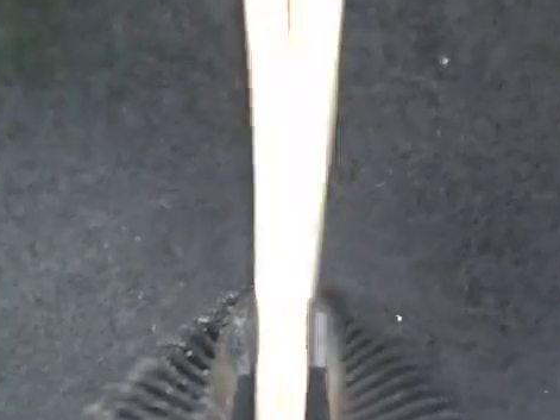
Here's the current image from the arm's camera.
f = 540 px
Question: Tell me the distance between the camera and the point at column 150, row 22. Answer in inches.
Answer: It's 4.0 inches away.

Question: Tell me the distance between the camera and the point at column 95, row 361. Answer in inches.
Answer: It's 4.7 inches away.

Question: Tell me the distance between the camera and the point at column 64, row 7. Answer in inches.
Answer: It's 3.9 inches away.

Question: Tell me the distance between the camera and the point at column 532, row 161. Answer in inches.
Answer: It's 4.4 inches away.

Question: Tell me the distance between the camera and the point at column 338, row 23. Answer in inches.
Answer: It's 3.9 inches away.

